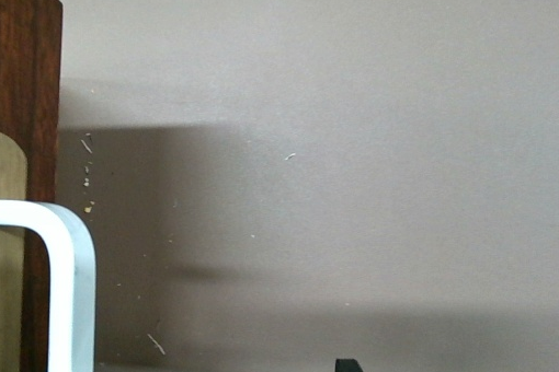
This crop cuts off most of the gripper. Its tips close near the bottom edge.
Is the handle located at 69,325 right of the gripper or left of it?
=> left
